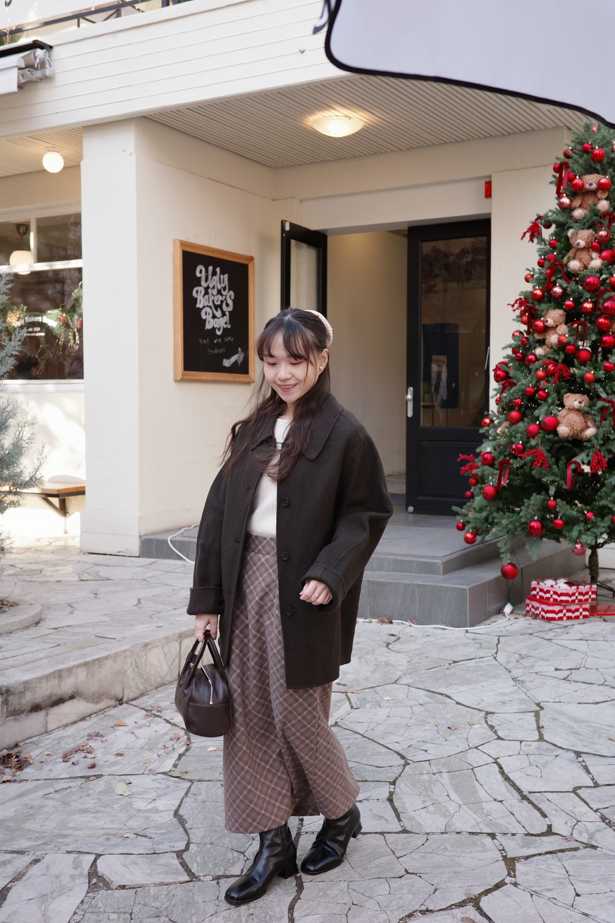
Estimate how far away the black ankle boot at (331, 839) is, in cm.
291.0
